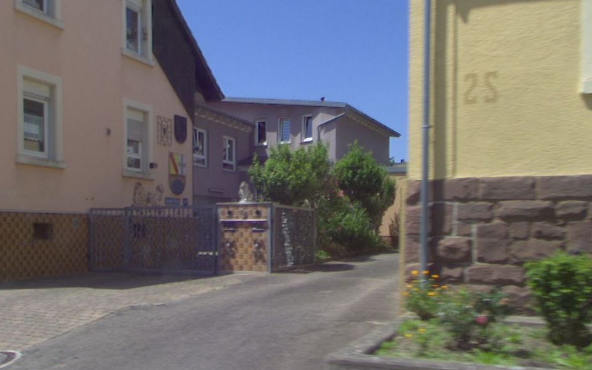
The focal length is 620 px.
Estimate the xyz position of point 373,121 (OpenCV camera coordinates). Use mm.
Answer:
(3607, -2824, 30237)

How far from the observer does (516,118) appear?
6.61 metres

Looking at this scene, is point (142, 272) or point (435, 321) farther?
point (142, 272)

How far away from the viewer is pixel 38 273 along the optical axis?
1202 centimetres

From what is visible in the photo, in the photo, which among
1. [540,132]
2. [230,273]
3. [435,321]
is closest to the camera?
[435,321]

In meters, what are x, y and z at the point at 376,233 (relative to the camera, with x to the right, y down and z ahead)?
(2.78, 1.65, 21.93)

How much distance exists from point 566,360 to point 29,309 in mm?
6621

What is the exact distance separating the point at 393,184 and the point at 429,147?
14985mm

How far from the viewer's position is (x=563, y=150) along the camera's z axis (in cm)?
644

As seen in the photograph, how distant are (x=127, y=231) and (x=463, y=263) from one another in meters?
8.43

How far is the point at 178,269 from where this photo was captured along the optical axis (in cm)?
1416

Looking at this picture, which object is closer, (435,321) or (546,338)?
(546,338)

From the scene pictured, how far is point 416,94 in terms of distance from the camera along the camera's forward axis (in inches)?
274

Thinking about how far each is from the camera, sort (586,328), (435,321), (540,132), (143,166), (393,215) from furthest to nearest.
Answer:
(393,215) → (143,166) → (540,132) → (435,321) → (586,328)

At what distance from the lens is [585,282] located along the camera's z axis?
16.5 ft

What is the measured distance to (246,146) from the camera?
28.7 metres

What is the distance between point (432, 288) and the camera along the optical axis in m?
6.21

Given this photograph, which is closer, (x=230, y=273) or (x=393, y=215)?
(x=230, y=273)

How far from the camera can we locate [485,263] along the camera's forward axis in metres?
6.58

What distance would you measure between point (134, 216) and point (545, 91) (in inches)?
353

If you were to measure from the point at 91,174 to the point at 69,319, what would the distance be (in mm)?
6671

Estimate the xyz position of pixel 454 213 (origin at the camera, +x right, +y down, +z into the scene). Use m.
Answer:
(1.65, 0.31, 6.69)

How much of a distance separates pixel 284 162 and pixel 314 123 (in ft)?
48.1
